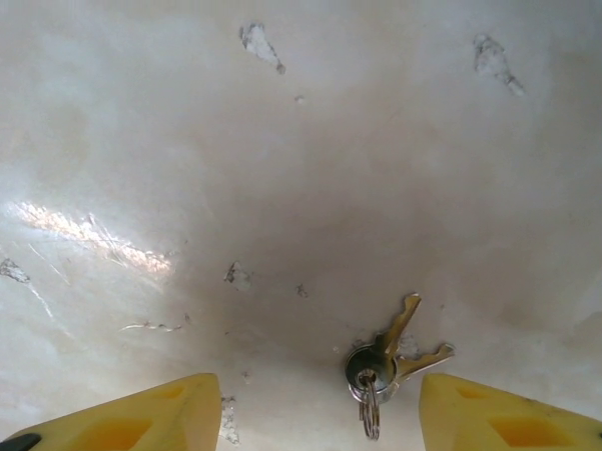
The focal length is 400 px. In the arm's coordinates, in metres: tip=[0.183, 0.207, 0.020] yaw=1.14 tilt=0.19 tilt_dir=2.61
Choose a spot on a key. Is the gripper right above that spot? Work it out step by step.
Key: pixel (394, 350)
Where the gripper would land: (319, 360)
Error right in the picture: about 0.019 m
Error up in the picture: about 0.003 m
Picture right, in the arm's axes = (cos(yaw), sin(yaw)) = (cos(1.14), sin(1.14)) = (0.418, 0.909)
Picture up, in the arm's axes = (-sin(yaw), cos(yaw)) = (-0.909, 0.418)
Move = error right * picture right + error up * picture up = 0.019 * (0.418, 0.909) + 0.003 * (-0.909, 0.418) = (0.005, 0.019) m
New position = tip + move = (0.183, 0.207) + (0.005, 0.019) = (0.188, 0.226) m
Length of the move = sqrt(0.005^2 + 0.019^2) = 0.01965 m
Lined up (within 0.02 m)? 0.01965 < 0.02, so yes
